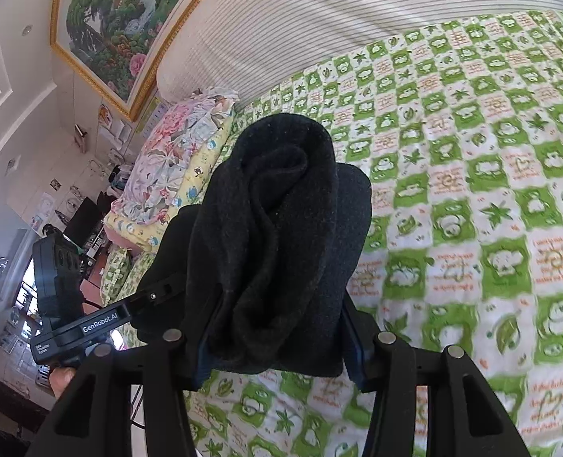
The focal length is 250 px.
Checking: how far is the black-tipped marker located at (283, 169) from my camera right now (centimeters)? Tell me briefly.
This image doesn't seem to have a black-tipped marker in it.
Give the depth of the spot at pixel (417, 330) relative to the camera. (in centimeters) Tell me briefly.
The range from the camera to the spot at pixel (417, 330) is 13.6 centimeters.
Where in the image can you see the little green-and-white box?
There isn't a little green-and-white box in this view.
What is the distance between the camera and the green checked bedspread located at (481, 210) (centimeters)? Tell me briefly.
The range from the camera to the green checked bedspread located at (481, 210) is 14.5 centimeters.
